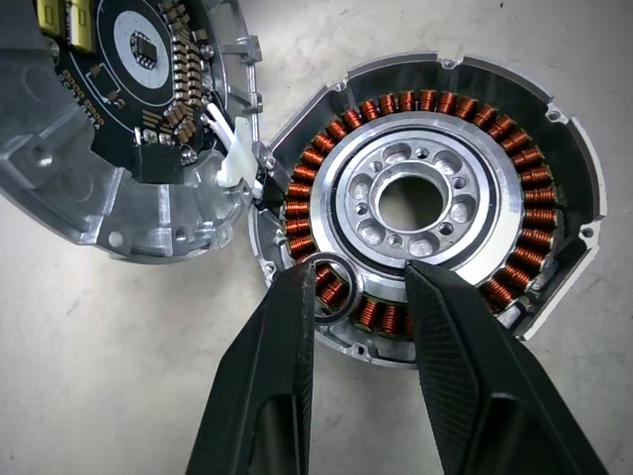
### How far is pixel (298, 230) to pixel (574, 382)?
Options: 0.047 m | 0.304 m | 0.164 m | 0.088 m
0.088 m

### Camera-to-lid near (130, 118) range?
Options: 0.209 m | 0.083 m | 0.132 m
0.083 m

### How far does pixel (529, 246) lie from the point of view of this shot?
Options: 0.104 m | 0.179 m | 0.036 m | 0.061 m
0.104 m

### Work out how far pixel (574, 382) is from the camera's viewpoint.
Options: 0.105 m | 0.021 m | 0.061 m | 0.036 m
0.105 m

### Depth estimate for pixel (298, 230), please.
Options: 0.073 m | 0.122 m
0.122 m

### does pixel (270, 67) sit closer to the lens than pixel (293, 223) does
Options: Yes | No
No

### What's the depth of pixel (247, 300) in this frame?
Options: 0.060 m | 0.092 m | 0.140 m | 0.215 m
0.140 m

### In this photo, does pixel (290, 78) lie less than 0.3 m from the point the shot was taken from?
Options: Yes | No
Yes

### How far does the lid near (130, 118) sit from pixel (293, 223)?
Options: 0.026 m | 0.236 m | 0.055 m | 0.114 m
0.055 m

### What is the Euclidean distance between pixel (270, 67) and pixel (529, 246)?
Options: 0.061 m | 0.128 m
0.128 m

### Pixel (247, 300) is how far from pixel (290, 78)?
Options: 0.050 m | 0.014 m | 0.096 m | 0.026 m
0.096 m

